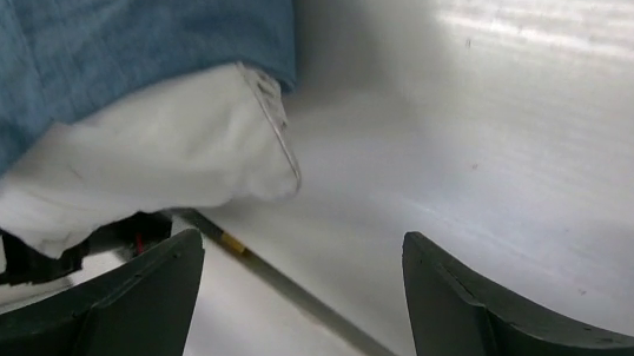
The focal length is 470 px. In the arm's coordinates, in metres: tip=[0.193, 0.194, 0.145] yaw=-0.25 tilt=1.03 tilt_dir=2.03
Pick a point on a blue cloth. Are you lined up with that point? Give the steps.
Blue cloth: pixel (71, 5)
Going straight down, the gripper lands at: (502, 187)
Error right in the image ~ -0.130 m
Error up in the image ~ 0.089 m
Image right, in the arm's axes = (cos(yaw), sin(yaw)) = (cos(-0.25), sin(-0.25)) = (0.969, -0.247)
Image up, in the arm's axes = (-sin(yaw), cos(yaw)) = (0.247, 0.969)
Move = error right * image right + error up * image up = -0.130 * (0.969, -0.247) + 0.089 * (0.247, 0.969) = (-0.104, 0.118) m
Goal = tip + move = (0.193, 0.194) + (-0.104, 0.118) = (0.089, 0.312) m
Length of the move = sqrt((-0.104)**2 + 0.118**2) = 0.157 m
Lined up (within 0.02 m)? 0.157 >= 0.02, so no
